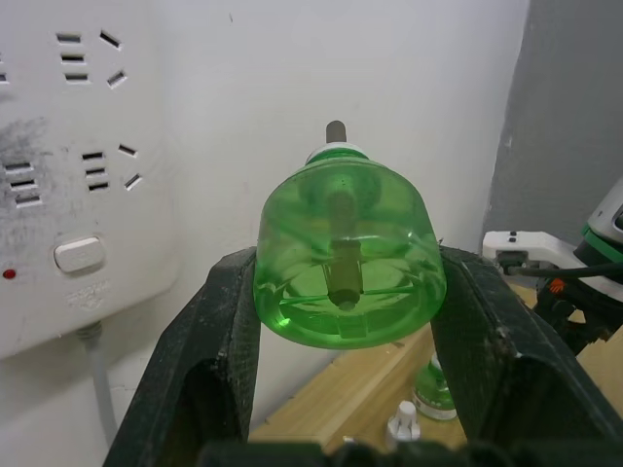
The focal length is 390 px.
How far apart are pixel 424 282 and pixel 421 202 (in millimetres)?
22

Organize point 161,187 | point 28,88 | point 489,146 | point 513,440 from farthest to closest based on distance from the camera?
1. point 489,146
2. point 161,187
3. point 28,88
4. point 513,440

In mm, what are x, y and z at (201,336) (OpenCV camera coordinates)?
(-18, 18, 65)

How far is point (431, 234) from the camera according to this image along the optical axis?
0.272ft

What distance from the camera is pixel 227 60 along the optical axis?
0.214 m

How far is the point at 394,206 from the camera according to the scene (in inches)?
3.25

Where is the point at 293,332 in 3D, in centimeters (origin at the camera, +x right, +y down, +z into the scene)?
(-0.3, 2.2, 8.5)

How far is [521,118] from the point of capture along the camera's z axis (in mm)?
619

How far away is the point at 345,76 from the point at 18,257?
0.244 m

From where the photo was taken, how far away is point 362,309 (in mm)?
83

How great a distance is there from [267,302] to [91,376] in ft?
0.554

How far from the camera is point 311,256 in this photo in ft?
0.250

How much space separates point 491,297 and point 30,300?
0.521 feet

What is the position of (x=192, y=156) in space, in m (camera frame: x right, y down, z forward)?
(-0.065, -0.043, 0.214)

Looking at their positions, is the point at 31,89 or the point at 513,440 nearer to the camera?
the point at 513,440

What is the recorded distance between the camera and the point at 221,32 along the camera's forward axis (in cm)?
20.6

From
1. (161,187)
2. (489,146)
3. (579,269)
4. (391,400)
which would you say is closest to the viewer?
(161,187)

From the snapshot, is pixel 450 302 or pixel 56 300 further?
pixel 56 300

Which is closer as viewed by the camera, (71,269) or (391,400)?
(71,269)

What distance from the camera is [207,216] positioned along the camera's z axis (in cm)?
23.3

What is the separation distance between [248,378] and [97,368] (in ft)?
0.540

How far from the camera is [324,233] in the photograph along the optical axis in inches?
3.00

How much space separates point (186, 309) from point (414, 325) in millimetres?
48
